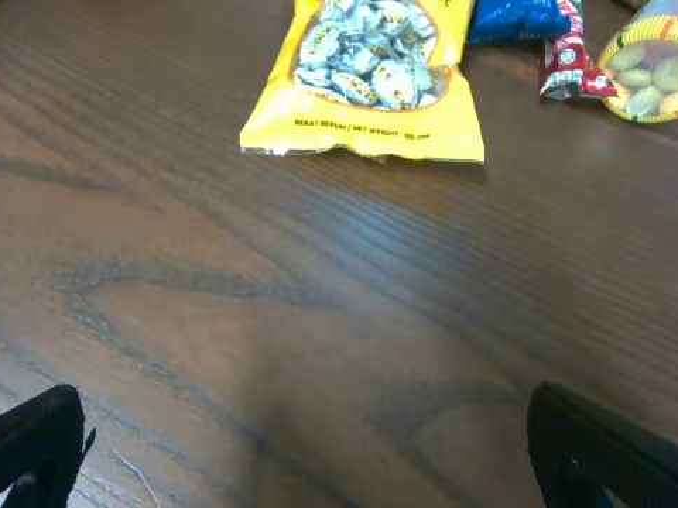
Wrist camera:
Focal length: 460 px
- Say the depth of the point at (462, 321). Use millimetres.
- Depth: 200 mm.
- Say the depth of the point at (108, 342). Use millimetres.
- Roughly 168 mm from the viewpoint.
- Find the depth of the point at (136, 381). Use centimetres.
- Its depth is about 16.4 cm.
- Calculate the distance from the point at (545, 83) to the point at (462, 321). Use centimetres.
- I get 14.8 cm.
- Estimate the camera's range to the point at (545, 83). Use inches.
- 10.2 in, roughly.
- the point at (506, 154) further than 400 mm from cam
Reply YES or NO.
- NO
